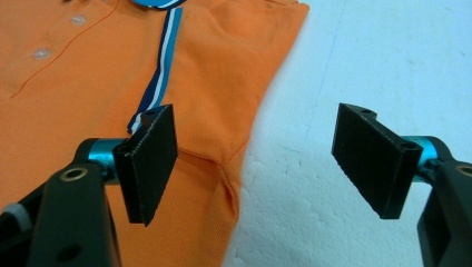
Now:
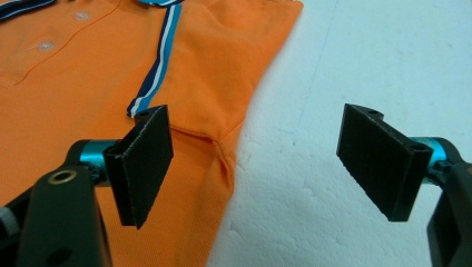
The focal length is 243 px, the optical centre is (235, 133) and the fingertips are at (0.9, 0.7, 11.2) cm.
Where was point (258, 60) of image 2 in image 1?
[262, 72]
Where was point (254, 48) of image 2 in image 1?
[258, 58]
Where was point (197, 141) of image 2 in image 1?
[201, 162]
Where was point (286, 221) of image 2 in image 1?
[292, 249]
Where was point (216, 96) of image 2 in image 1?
[220, 114]
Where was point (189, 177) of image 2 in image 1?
[193, 200]
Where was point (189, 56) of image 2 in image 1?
[191, 67]
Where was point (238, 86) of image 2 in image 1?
[242, 102]
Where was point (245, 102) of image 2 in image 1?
[250, 121]
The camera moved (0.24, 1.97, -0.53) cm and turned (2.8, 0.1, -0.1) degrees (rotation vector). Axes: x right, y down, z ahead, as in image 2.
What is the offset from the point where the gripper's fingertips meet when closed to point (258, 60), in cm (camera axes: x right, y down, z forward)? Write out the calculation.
Match in image 1: (262, 72)
Lens distortion: small
Corrected for the turn = (262, 72) rotated by (-2.8, -0.1, 0.1) degrees = (261, 85)
Shift in y = 85 − 60 = 25 px
Pixels from centre = 85 − 133 = -48 px
Depth = (focal length × move down − pixels from centre × move ahead) / shift = (243 × 1.97 − (-48) × (-0.53)) / 25 = (478.71 − 25.44) / 25 = 453.27 / 25 = 18.1 cm
Right of the camera = (x − centre x) × depth / focal length = (258 − 235) × 18.1 / 243 = 1.7 cm
Down from the camera = (y − centre y) × depth / focal length = (60 − 133) × 18.1 / 243 = -5.4 cm
Offset = (right, down, depth) − fingertips = (1.7, -5.4, 18.1) − (0.9, 0.7, 11.2) = (0.8, -6.1, 6.9) cm
Between the fingers? no
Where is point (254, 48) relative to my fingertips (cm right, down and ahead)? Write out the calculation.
Match in image 1: (258, 58)
Lens distortion: small
Corrected for the turn = (258, 58) rotated by (-2.8, -0.1, 0.1) degrees = (257, 71)
Shift in y = 71 − 48 = 23 px
Pixels from centre = 71 − 133 = -62 px
Depth = (focal length × move down − pixels from centre × move ahead) / shift = (243 × 1.97 − (-62) × (-0.53)) / 23 = (478.71 − 32.86) / 23 = 445.85 / 23 = 19.4 cm
Right of the camera = (x − centre x) × depth / focal length = (254 − 235) × 19.4 / 243 = 1.5 cm
Down from the camera = (y − centre y) × depth / focal length = (48 − 133) × 19.4 / 243 = -6.8 cm
Offset = (right, down, depth) − fingertips = (1.5, -6.8, 19.4) − (0.9, 0.7, 11.2) = (0.6, -7.5, 8.2) cm
Between the fingers? no
